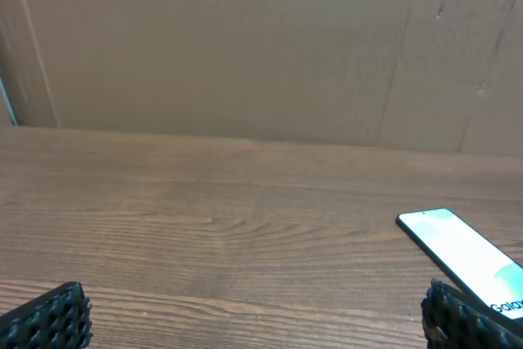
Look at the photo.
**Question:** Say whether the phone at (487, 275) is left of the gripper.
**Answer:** No.

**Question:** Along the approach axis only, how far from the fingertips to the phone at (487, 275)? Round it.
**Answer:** About 18 cm, forward only.

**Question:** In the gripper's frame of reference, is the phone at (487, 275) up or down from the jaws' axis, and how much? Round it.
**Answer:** The gripper should go 15 cm down.

